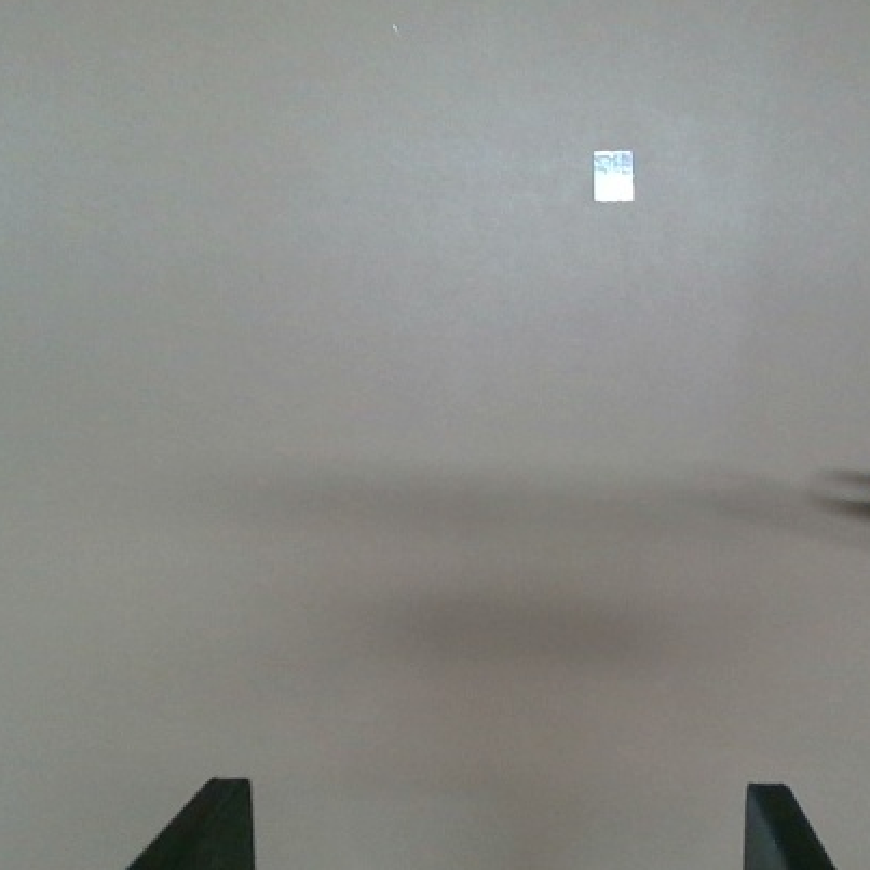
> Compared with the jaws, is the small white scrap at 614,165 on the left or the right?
My answer: right.
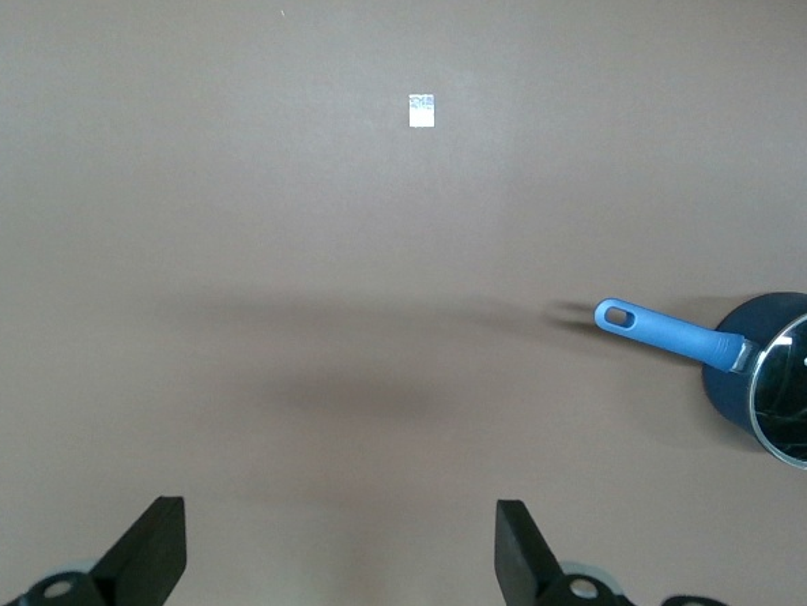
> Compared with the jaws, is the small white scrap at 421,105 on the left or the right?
My answer: right.
